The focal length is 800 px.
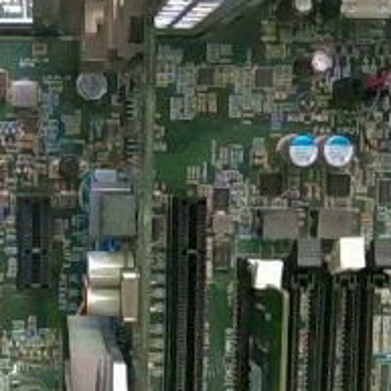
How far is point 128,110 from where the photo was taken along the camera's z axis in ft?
0.711

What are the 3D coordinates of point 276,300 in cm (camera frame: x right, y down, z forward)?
(2.1, 2.8, 22.0)

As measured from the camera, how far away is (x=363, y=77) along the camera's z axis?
0.744 ft

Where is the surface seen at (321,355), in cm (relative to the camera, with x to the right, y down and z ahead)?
(3.4, 4.5, 22.9)

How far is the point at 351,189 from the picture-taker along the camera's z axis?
0.753 feet

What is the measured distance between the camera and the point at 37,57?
8.33 inches

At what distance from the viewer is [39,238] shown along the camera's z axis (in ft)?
0.696

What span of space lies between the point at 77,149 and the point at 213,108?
0.038m

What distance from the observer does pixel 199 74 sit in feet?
0.722

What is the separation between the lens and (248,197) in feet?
0.735

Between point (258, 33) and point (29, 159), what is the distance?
7.1 cm

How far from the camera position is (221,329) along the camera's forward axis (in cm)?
22.4

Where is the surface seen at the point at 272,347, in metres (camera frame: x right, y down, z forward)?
(0.020, 0.042, 0.225)

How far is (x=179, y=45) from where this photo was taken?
0.718 ft
